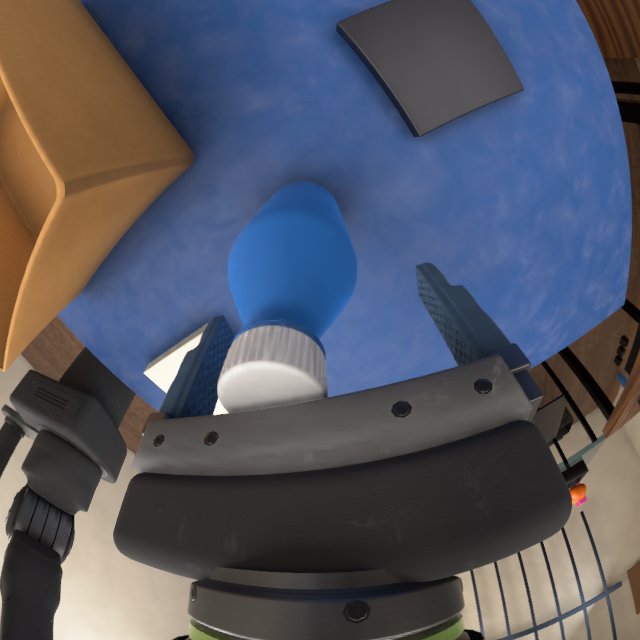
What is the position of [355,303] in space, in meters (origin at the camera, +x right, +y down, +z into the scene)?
(0.040, -0.019, 0.314)

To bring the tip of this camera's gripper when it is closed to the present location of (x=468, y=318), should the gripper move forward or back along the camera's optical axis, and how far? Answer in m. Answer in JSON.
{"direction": "back", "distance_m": 0.060}

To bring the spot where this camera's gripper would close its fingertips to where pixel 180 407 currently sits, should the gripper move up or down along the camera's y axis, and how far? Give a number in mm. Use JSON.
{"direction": "down", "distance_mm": 44}

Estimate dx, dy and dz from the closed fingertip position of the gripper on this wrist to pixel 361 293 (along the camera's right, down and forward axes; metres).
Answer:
(0.046, -0.021, 0.152)

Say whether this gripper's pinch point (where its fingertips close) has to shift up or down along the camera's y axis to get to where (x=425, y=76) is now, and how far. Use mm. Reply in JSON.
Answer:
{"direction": "up", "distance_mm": 201}

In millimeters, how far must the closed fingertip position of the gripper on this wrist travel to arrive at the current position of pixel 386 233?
153

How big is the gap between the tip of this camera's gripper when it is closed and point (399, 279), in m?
0.171

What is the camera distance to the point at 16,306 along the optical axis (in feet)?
0.363

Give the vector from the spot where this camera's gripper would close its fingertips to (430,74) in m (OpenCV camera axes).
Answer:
(0.096, -0.203, 0.006)

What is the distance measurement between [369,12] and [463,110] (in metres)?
0.123

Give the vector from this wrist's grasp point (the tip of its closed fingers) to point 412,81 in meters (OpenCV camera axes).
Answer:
(0.079, -0.195, 0.012)

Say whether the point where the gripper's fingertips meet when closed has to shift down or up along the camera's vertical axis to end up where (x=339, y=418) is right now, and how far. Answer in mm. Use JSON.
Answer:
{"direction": "down", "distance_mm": 32}

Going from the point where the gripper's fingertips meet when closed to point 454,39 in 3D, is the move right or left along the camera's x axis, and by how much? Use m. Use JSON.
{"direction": "right", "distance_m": 0.120}

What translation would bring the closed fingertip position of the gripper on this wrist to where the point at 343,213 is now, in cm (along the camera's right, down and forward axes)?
(2.3, -9.5, 10.2)

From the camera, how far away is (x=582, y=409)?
74.01 inches

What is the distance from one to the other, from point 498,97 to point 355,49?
14.0cm

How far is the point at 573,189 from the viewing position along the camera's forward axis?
21.8 cm

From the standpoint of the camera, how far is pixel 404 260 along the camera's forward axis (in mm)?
284

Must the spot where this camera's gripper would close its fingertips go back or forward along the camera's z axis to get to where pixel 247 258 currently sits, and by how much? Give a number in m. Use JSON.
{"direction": "back", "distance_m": 0.040}

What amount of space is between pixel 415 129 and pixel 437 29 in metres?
0.110
